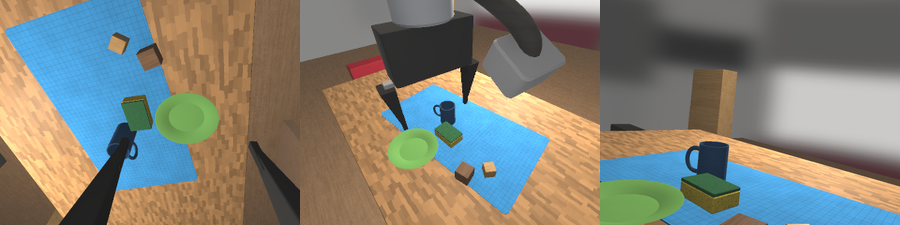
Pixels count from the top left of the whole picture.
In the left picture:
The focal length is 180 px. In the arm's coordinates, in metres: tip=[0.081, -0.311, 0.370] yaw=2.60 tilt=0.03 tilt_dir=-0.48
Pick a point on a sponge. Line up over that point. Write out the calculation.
Sponge: pixel (137, 113)
Spot straight below the gripper: (184, 46)
Gap right in the picture ≈ -0.121 m
Gap up in the picture ≈ -0.185 m
Picture right, in the arm's axes = (cos(yaw), sin(yaw)) = (cos(2.60), sin(2.60)) = (-0.857, 0.516)
Picture up, in the arm's axes = (-sin(yaw), cos(yaw)) = (-0.516, -0.857)
Move = gap right * picture right + gap up * picture up = -0.121 * (-0.857, 0.516) + (-0.185) * (-0.516, -0.857) = (0.199, 0.096) m
New position = tip + move = (0.081, -0.311) + (0.199, 0.096) = (0.280, -0.215) m
Length of the move = sqrt(0.199^2 + 0.096^2) = 0.221 m
Lined up already (within 0.02 m)? 0.221 >= 0.02, so no
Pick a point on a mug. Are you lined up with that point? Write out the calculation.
Mug: pixel (116, 138)
Spot straight below the gripper: (184, 46)
Gap right in the picture ≈ -0.179 m
Gap up in the picture ≈ -0.250 m
Picture right, in the arm's axes = (cos(yaw), sin(yaw)) = (cos(2.60), sin(2.60)) = (-0.857, 0.516)
Picture up, in the arm's axes = (-sin(yaw), cos(yaw)) = (-0.516, -0.857)
Move = gap right * picture right + gap up * picture up = -0.179 * (-0.857, 0.516) + (-0.250) * (-0.516, -0.857) = (0.282, 0.122) m
New position = tip + move = (0.081, -0.311) + (0.282, 0.122) = (0.363, -0.189) m
Length of the move = sqrt(0.282^2 + 0.122^2) = 0.307 m
Lined up (within 0.02 m)? 0.307 >= 0.02, so no
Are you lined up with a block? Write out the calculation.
Block: pixel (150, 56)
Spot straight below the gripper: (184, 46)
Gap right in the picture ≈ -0.080 m
Gap up in the picture ≈ -0.015 m
Picture right, in the arm's axes = (cos(yaw), sin(yaw)) = (cos(2.60), sin(2.60)) = (-0.857, 0.516)
Picture up, in the arm's axes = (-sin(yaw), cos(yaw)) = (-0.516, -0.857)
Move = gap right * picture right + gap up * picture up = -0.080 * (-0.857, 0.516) + (-0.015) * (-0.516, -0.857) = (0.076, -0.028) m
New position = tip + move = (0.081, -0.311) + (0.076, -0.028) = (0.157, -0.339) m
Length of the move = sqrt(0.076^2 + (-0.028)^2) = 0.081 m
Lined up (within 0.02 m)? 0.081 >= 0.02, so no
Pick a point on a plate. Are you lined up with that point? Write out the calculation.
Plate: pixel (186, 118)
Spot straight below the gripper: (184, 46)
Gap right in the picture ≈ 0.019 m
Gap up in the picture ≈ -0.218 m
Picture right, in the arm's axes = (cos(yaw), sin(yaw)) = (cos(2.60), sin(2.60)) = (-0.857, 0.516)
Picture up, in the arm's axes = (-sin(yaw), cos(yaw)) = (-0.516, -0.857)
Move = gap right * picture right + gap up * picture up = 0.019 * (-0.857, 0.516) + (-0.218) * (-0.516, -0.857) = (0.096, 0.197) m
New position = tip + move = (0.081, -0.311) + (0.096, 0.197) = (0.177, -0.114) m
Length of the move = sqrt(0.096^2 + 0.197^2) = 0.219 m
Lined up (within 0.02 m)? 0.219 >= 0.02, so no
